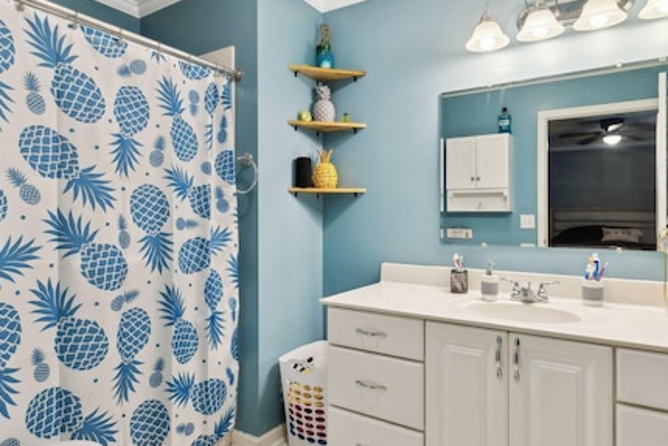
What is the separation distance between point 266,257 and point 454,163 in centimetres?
106

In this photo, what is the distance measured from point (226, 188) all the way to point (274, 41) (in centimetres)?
81

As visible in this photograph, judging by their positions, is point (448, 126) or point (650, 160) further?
point (448, 126)

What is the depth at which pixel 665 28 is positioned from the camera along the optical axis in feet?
4.96

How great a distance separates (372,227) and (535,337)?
3.84ft

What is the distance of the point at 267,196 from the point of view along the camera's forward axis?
2.18 meters

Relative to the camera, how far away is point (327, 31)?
2403 mm

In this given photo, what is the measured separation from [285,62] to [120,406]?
177cm

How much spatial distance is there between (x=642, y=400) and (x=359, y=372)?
0.96 meters

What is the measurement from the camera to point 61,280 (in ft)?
5.25

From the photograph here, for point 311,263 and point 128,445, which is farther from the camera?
point 311,263

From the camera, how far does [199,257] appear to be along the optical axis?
2009 mm

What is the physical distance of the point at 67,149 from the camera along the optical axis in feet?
5.31

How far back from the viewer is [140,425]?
1.80 meters

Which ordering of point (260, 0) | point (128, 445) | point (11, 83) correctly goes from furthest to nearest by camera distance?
point (260, 0)
point (128, 445)
point (11, 83)

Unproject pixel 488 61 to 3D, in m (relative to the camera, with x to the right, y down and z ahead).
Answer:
(0.74, -0.77, 1.92)

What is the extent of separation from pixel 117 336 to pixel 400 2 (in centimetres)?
207

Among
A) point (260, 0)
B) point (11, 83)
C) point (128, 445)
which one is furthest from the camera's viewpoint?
point (260, 0)

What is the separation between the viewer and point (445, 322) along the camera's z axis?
1.45 m

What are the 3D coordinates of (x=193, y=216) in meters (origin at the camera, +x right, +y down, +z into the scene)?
(-0.64, -0.03, 1.99)

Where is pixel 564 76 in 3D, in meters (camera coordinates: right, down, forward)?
(1.01, -0.64, 1.73)

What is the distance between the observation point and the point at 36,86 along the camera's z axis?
153 cm

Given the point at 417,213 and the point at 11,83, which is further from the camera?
the point at 417,213
